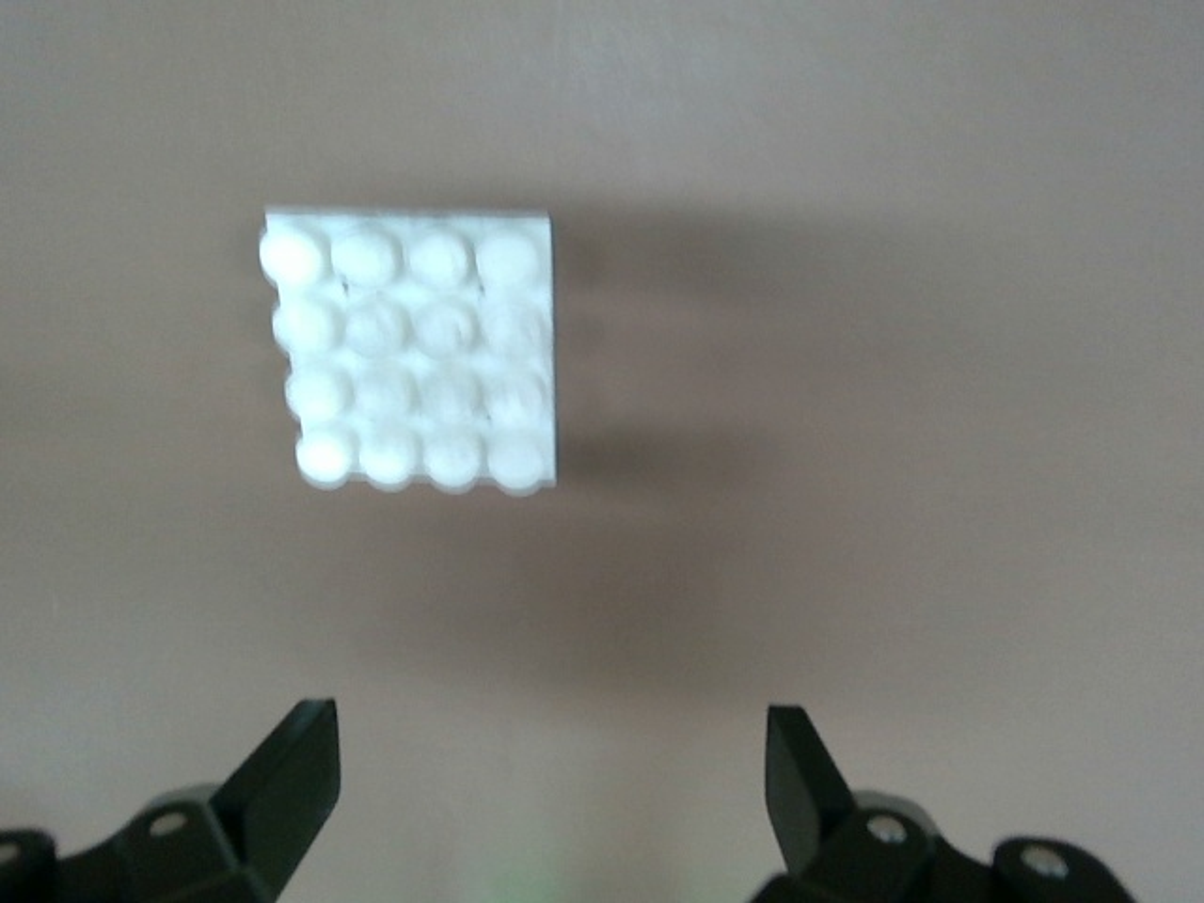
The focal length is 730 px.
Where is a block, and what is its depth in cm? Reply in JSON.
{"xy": [411, 320], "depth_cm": 33.1}
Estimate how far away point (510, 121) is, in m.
0.307
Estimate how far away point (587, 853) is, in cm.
48.9
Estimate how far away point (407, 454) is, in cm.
35.0
